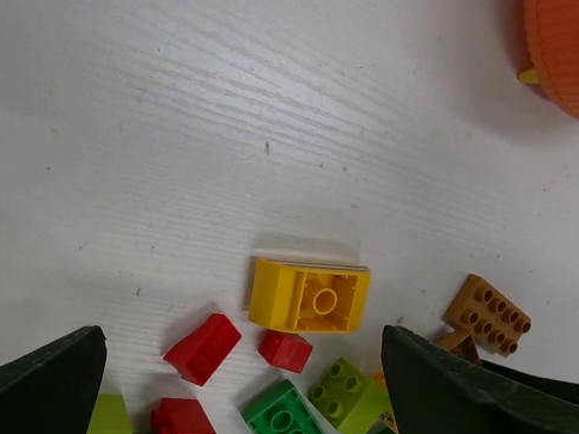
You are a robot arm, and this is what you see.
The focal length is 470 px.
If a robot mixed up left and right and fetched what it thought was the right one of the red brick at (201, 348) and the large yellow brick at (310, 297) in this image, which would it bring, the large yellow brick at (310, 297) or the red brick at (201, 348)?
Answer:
the red brick
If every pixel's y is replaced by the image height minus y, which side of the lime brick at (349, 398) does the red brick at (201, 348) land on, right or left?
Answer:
left
